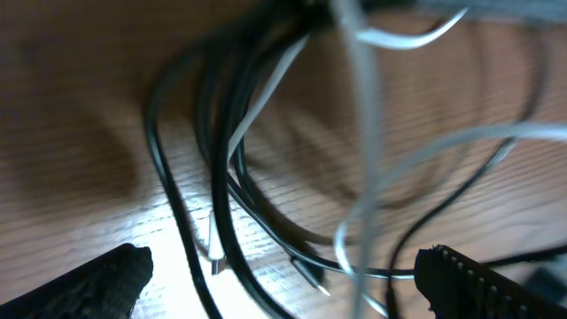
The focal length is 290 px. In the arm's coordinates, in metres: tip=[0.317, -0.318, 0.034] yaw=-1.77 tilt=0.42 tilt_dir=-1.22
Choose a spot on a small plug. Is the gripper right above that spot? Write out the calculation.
Small plug: at (312, 271)
Spot straight below the gripper: (252, 213)
Gap right in the picture ≈ 0.033 m
Gap up in the picture ≈ -0.038 m
Picture right, in the arm's axes = (cos(yaw), sin(yaw)) = (cos(-1.77), sin(-1.77)) = (-0.198, -0.980)
Picture up, in the arm's axes = (-sin(yaw), cos(yaw)) = (0.980, -0.198)
Move = gap right · picture right + gap up · picture up = 0.033 · (-0.198, -0.980) + (-0.038) · (0.980, -0.198) = (-0.044, -0.025) m
New position = tip + move = (0.317, -0.318) + (-0.044, -0.025) = (0.273, -0.343) m
Distance to move = √((-0.044)² + (-0.025)²) = 0.051 m
Lined up (within 0.02 m)? 0.051 ≥ 0.02, so no
